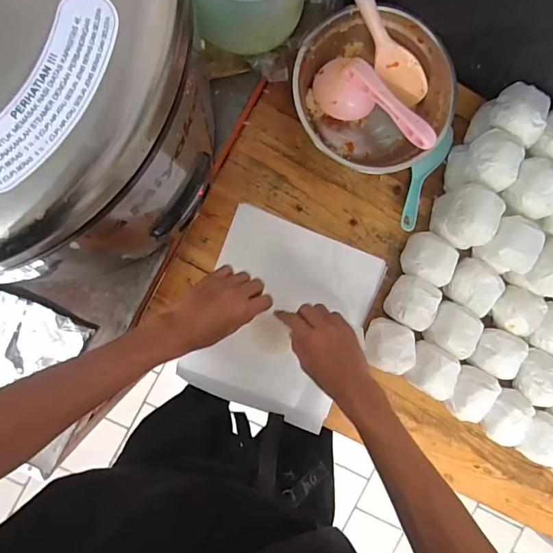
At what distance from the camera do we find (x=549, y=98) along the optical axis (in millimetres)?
599

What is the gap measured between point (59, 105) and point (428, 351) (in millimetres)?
585

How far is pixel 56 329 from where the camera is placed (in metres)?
0.575

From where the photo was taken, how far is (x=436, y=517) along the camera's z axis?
1.326 feet

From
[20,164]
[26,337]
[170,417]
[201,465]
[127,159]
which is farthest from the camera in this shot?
[170,417]

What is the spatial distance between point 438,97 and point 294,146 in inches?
8.81

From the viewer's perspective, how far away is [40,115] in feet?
0.783

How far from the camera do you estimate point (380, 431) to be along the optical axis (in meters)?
0.473

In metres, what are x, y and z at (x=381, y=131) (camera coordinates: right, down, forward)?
(0.167, -0.230, 0.665)

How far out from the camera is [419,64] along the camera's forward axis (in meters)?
0.614

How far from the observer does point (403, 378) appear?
0.689 m

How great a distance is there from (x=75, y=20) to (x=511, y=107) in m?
0.579

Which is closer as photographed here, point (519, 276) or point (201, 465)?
point (201, 465)

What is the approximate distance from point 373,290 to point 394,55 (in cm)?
35.0

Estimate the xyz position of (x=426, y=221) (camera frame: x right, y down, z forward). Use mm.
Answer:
(242, -88, 675)

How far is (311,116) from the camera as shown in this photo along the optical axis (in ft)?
2.104

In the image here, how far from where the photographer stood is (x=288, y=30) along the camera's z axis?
0.549m

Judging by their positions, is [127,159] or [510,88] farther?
[510,88]

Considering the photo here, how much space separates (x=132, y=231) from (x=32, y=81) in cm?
34.8

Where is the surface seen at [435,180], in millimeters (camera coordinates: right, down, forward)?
(260, -156, 682)

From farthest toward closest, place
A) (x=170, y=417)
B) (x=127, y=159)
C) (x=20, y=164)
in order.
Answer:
1. (x=170, y=417)
2. (x=127, y=159)
3. (x=20, y=164)

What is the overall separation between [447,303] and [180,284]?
0.418m

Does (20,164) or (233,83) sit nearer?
(20,164)
